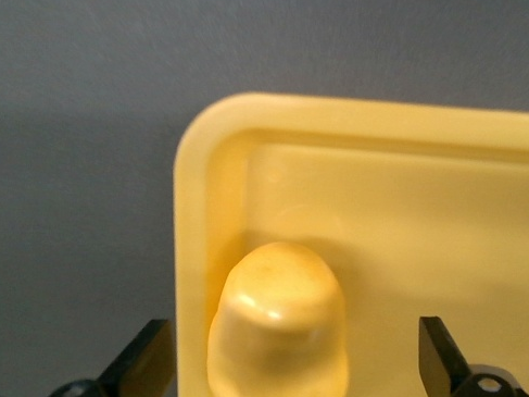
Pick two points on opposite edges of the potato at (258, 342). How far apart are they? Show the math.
True size ≈ 6.1 cm
Opposite edges: (207, 346), (345, 338)
Size in the image = sqrt((345 - 207)^2 + (346 - 338)^2) = 138 px
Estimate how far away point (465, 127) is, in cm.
16.5
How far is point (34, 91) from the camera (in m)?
0.208
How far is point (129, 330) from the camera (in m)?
0.234
